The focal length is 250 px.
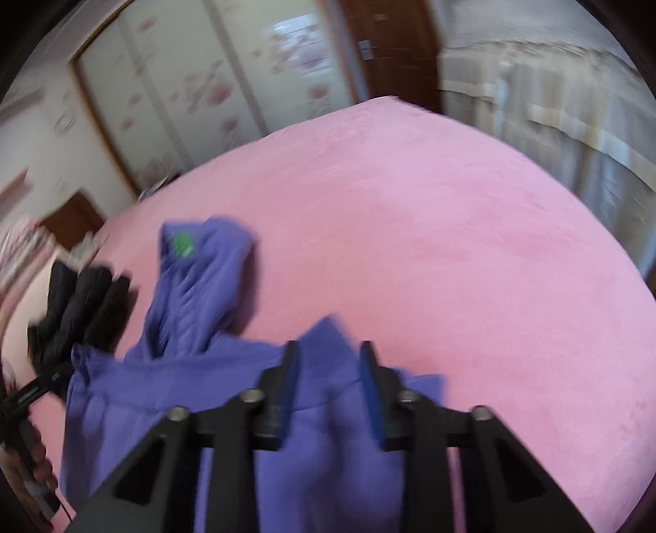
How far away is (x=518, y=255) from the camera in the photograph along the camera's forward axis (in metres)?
0.204

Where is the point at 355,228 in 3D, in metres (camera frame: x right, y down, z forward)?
(0.032, -0.065, 0.309)

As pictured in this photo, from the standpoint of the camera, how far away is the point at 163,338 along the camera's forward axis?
0.262 metres

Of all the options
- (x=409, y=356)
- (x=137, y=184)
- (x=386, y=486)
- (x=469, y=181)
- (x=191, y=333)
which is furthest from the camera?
(x=137, y=184)

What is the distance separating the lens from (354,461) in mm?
130

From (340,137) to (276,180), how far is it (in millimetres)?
256

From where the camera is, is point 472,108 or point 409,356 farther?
point 472,108

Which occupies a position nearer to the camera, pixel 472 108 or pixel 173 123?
pixel 472 108

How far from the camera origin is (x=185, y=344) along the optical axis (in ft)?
0.728

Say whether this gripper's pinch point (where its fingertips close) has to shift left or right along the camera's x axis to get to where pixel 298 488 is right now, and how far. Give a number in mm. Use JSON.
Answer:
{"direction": "left", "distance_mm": 22}

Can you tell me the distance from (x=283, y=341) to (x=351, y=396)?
8.8 cm

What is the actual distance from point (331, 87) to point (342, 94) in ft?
0.317

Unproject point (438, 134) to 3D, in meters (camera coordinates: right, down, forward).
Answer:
(0.245, -0.328, 0.451)

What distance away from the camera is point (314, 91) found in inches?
55.20

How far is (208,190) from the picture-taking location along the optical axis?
699mm

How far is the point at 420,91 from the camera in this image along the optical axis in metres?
1.821

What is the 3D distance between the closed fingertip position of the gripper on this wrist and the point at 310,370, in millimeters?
70

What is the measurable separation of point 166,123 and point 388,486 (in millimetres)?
2289

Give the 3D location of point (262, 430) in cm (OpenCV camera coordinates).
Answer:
(-2.1, 4.7, 6.6)

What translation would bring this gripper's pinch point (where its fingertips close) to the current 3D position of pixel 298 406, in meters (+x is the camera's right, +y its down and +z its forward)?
(-0.024, 0.058, 0.042)

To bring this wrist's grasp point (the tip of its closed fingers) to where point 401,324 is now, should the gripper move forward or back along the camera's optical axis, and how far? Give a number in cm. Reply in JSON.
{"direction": "forward", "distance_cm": 7.5}

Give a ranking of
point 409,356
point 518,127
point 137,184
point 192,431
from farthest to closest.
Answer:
point 137,184
point 518,127
point 409,356
point 192,431

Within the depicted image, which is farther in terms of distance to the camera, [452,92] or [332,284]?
[452,92]

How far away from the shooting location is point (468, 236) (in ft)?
0.796

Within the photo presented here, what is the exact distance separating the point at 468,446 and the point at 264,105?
1.980 meters

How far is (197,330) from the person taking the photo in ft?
0.739

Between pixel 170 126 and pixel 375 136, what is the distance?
1835 mm
